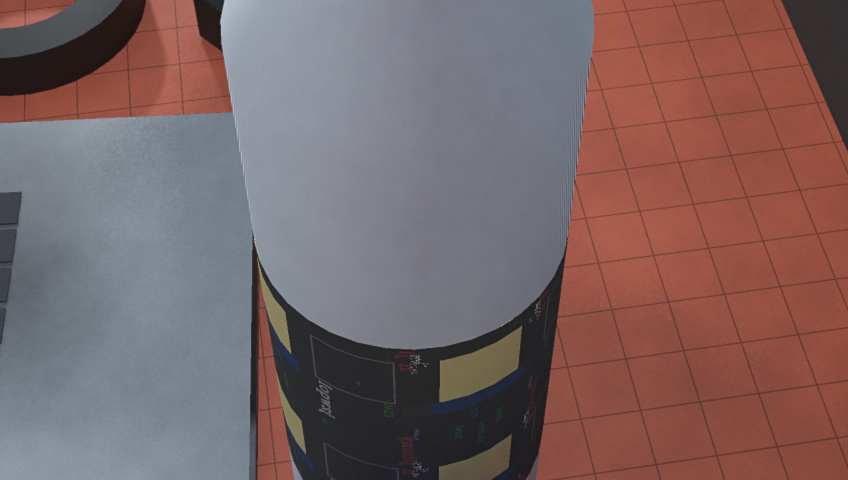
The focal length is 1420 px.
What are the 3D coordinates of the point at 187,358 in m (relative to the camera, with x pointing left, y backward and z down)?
(0.089, -0.537, 0.045)

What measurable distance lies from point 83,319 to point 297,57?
0.888 feet

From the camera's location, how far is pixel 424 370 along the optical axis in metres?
0.381

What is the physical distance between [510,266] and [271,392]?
21.0 centimetres

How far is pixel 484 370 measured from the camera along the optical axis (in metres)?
0.390

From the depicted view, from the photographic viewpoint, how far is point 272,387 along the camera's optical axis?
0.545 m

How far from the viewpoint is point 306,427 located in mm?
435

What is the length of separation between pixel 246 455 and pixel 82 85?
0.696 feet

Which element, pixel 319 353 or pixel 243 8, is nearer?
pixel 243 8

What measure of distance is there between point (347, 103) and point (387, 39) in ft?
0.057

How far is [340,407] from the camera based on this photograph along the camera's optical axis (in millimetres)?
406

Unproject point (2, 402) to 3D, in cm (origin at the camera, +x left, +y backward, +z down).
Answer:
(15.6, -52.6, 6.0)

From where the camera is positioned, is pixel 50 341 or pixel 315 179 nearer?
pixel 315 179

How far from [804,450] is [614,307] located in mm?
91

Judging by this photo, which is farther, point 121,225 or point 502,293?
point 121,225

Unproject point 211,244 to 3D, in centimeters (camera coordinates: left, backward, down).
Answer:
(8.5, -56.9, 0.2)

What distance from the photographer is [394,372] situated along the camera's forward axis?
382 millimetres

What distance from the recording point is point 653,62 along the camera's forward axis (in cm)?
64.5

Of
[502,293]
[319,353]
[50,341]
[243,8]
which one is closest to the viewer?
[243,8]

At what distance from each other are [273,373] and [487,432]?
0.489 ft

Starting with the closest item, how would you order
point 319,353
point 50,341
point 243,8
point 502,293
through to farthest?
point 243,8
point 502,293
point 319,353
point 50,341

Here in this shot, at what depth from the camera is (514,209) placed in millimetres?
337

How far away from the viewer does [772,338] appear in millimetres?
557
